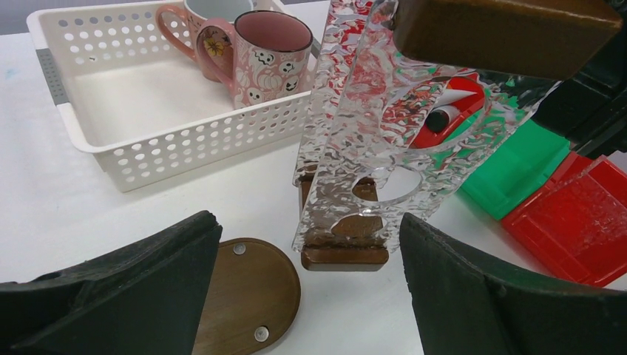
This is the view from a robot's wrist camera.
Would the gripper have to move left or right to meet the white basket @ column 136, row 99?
left
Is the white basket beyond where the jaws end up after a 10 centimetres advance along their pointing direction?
yes
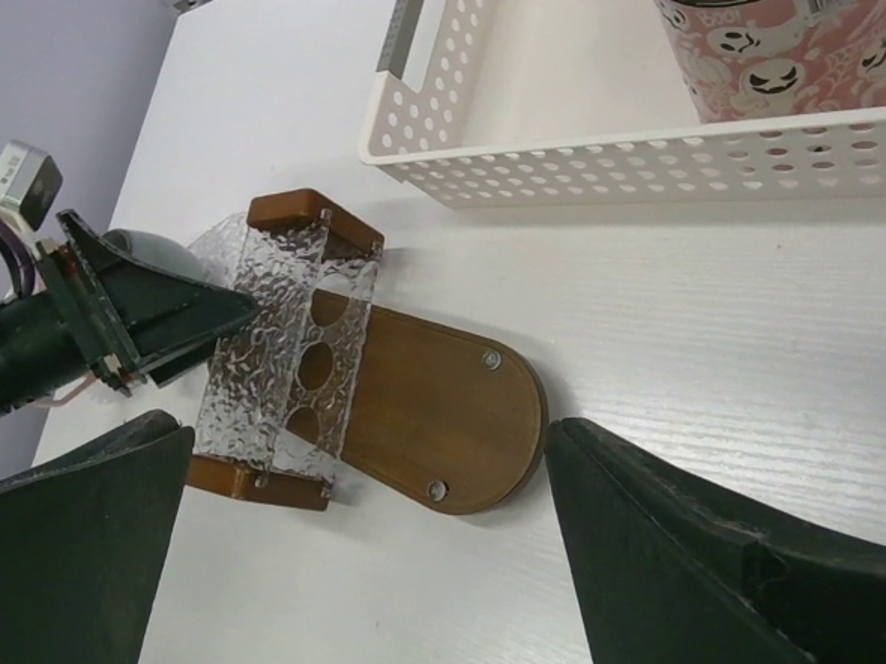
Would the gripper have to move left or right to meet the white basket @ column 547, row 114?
right
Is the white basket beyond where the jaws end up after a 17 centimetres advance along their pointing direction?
yes
